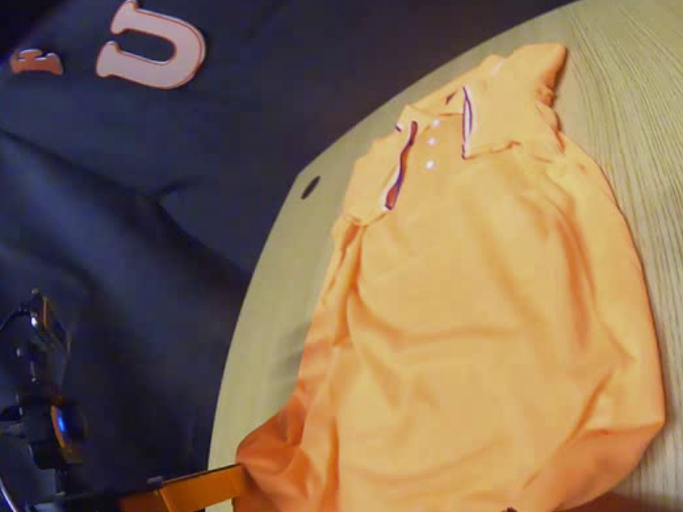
* **the shirt near (473, 347) distance from lens:** 21 centimeters
* **the surface at (489, 124) observed depth:** 32 centimeters
* **farther item, the surface at (334, 58) vs the surface at (646, 486):** the surface at (334, 58)
